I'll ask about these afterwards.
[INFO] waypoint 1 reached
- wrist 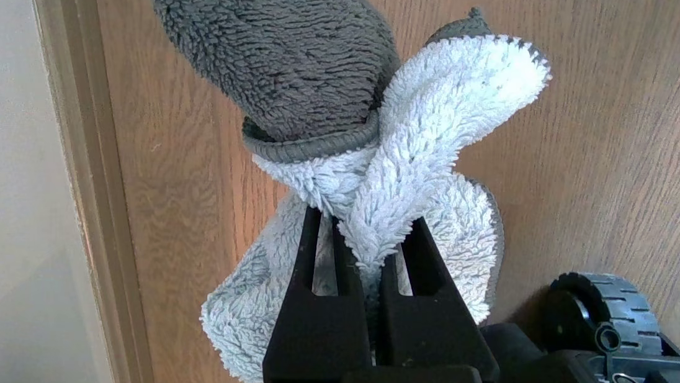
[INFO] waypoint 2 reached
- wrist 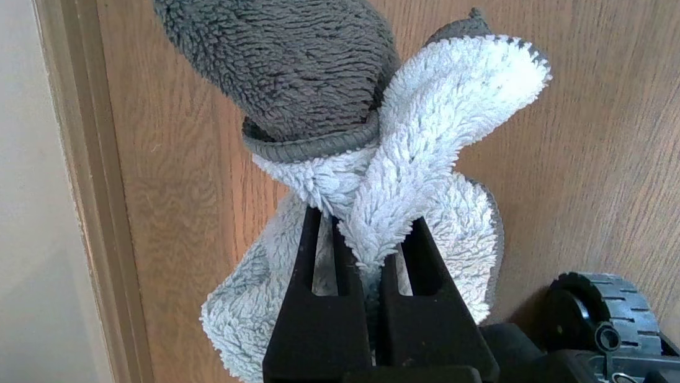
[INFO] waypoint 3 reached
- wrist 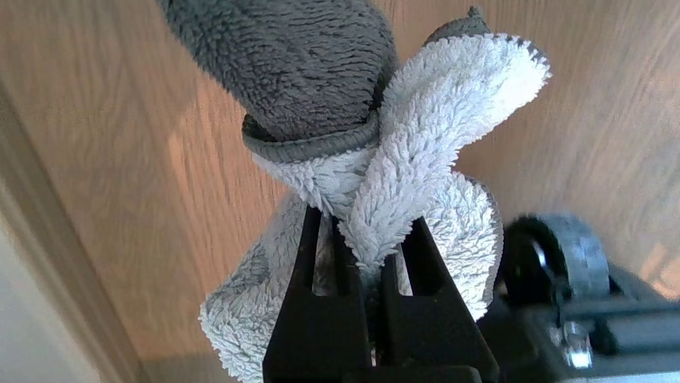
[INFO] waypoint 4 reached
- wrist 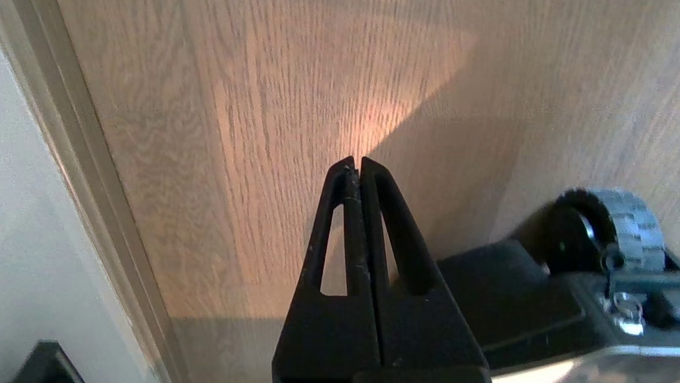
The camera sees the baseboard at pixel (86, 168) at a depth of 0.421 meters.
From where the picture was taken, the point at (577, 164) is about 0.517 meters away.
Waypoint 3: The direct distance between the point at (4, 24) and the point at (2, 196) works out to 0.150 meters.
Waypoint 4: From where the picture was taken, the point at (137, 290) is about 0.555 meters away.
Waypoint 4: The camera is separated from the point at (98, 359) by 0.484 meters.
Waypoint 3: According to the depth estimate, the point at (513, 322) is 0.390 meters from the camera.
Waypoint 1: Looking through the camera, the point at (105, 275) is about 0.466 meters away.
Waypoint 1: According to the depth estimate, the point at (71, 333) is 0.428 meters from the camera.
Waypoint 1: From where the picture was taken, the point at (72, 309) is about 0.426 meters away.
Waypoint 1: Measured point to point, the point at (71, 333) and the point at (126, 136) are 0.226 meters apart.
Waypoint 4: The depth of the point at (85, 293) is 0.456 meters.
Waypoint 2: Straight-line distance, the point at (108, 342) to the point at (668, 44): 0.728 meters.
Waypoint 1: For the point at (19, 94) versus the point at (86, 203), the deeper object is the point at (86, 203).
